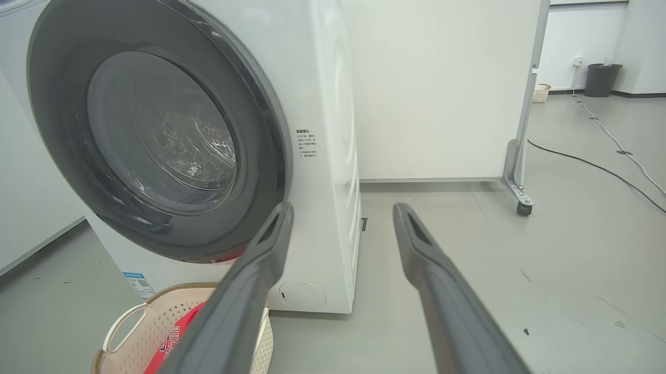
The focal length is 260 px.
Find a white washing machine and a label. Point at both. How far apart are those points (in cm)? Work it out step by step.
White washing machine: pixel (183, 95), depth ~ 39.4 cm
Label: pixel (306, 138), depth ~ 38.5 cm
Difference across the image ~ 20.2 cm
Depth difference = 39.4 - 38.5 = 0.9 cm
Distance = sqrt(difference across the image**2 + depth difference**2) = sqrt(20.2**2 + 0.9**2) = 20.2 cm
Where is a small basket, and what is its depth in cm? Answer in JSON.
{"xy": [126, 359], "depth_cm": 45.8}
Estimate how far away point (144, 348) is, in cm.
49.6
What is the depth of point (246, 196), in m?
0.40
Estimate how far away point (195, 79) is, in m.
0.34
